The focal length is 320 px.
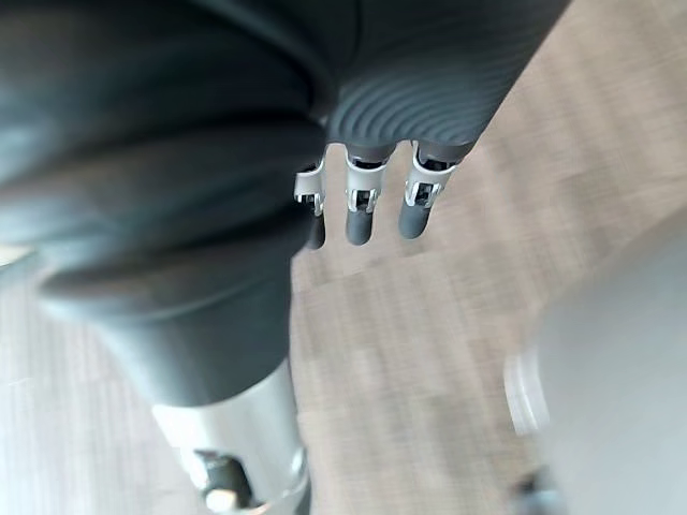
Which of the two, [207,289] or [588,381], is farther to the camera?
[588,381]

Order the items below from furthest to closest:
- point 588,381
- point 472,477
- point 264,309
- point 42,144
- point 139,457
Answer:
1. point 139,457
2. point 472,477
3. point 588,381
4. point 264,309
5. point 42,144

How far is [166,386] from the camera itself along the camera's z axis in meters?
0.06

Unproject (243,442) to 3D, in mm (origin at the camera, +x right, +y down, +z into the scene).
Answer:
(-19, 36, 68)

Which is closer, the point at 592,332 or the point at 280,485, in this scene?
the point at 280,485

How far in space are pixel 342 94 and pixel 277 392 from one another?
62 millimetres

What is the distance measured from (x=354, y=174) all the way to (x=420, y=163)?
30 mm

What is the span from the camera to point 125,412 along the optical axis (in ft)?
2.67

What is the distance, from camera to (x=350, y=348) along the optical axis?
1.944ft

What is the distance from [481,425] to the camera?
48.2cm

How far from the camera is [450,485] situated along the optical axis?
49.5cm

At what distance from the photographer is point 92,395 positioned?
0.88 m

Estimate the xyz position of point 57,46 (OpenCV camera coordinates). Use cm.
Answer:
(-3.1, -2.5, 3.5)

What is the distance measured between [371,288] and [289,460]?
51.4 centimetres

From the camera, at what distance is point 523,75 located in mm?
509

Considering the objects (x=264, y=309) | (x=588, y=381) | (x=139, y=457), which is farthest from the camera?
(x=139, y=457)

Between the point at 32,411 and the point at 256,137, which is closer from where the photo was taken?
the point at 256,137

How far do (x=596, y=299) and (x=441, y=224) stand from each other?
1.408 ft

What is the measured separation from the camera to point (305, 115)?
0.05m

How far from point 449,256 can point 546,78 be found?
12.02 inches

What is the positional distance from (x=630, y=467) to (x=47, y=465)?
1383 mm

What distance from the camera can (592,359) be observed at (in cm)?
12.0

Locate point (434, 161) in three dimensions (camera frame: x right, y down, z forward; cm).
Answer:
(4.0, -4.4, 13.1)
